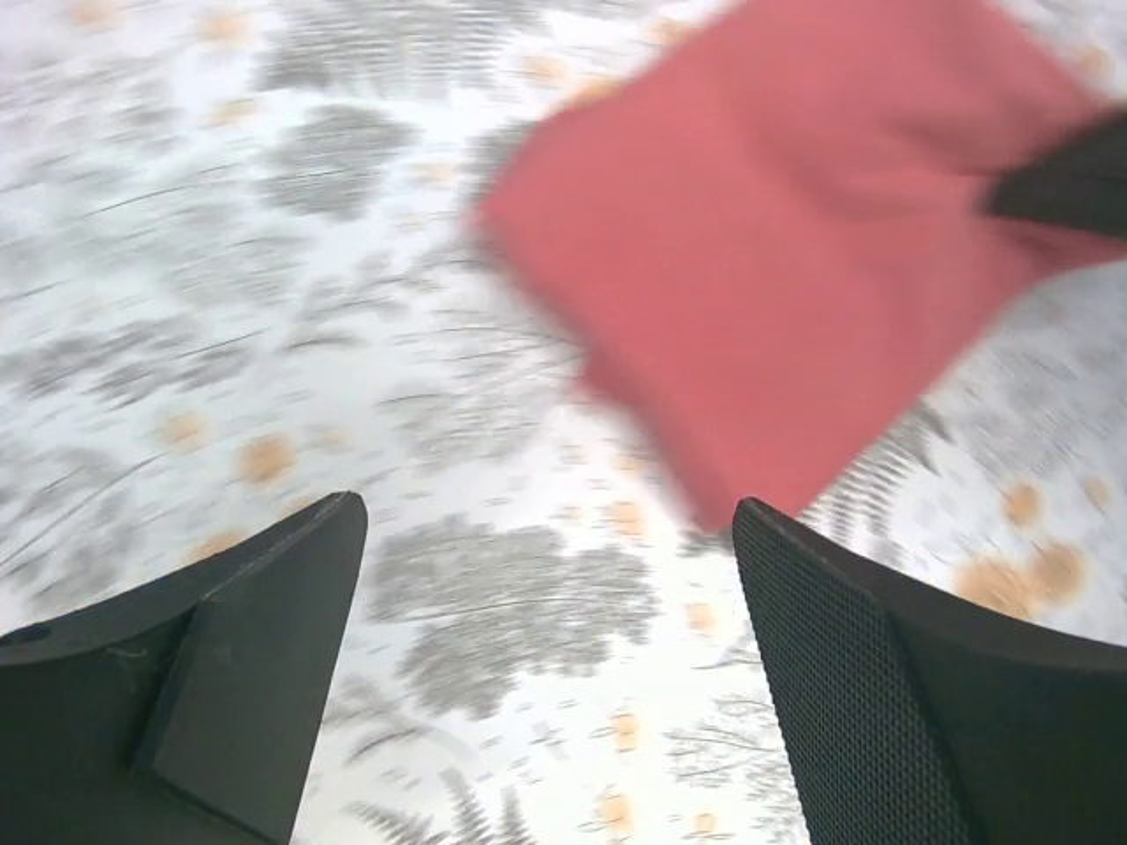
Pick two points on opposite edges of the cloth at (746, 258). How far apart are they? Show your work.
Physical span ≈ 27.1 cm
Opposite edges: (591, 381), (1027, 39)
Span in the image = √((1027 - 591)² + (381 - 39)²) = 554 px
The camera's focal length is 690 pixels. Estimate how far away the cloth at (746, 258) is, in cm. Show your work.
Depth = focal length · physical span / span in the image = 690 · 27.1 / 554 = 33.8 cm
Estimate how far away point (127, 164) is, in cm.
31.3
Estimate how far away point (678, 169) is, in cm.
33.3
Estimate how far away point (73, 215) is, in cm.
30.7
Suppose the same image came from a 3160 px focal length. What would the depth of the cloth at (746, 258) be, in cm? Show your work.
Depth = focal length · physical span / span in the image = 3160 · 27.1 / 554 = 154.6 cm
